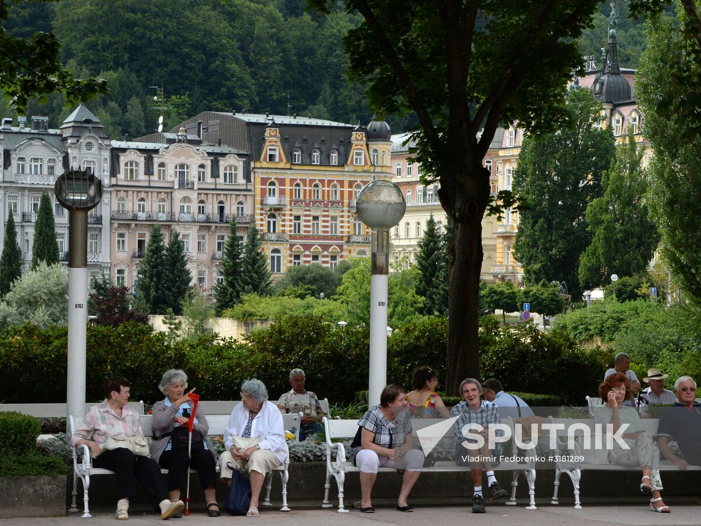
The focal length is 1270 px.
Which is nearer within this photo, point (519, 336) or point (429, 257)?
point (519, 336)

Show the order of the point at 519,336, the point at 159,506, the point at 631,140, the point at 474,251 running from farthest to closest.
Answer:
1. the point at 631,140
2. the point at 519,336
3. the point at 474,251
4. the point at 159,506

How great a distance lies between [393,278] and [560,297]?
32.5 ft

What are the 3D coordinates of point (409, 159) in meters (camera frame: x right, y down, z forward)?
(0.74, -1.29, 15.90)

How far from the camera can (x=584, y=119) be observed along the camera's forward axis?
7859 centimetres

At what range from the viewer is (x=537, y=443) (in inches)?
436

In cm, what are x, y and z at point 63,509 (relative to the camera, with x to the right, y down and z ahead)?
(-222, 190, 985)

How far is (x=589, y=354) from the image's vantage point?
1873cm

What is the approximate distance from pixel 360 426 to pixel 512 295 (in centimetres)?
6810

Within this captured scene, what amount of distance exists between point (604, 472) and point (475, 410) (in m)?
1.36

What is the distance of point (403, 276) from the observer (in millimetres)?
70720

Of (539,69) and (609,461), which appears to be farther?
(539,69)

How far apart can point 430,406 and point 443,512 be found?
3.97 ft

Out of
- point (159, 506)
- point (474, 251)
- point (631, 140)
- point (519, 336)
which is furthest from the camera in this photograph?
point (631, 140)

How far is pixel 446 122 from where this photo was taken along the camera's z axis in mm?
17564

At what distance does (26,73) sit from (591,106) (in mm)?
64990

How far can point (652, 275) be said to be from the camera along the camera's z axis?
6576 cm

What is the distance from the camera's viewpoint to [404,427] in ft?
35.3

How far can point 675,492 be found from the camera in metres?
11.5

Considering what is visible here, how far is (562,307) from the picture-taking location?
73488 mm

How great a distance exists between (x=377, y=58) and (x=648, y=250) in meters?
59.5

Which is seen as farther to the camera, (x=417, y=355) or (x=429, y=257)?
(x=429, y=257)

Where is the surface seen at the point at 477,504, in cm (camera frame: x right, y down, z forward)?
(104, 198, 1041)
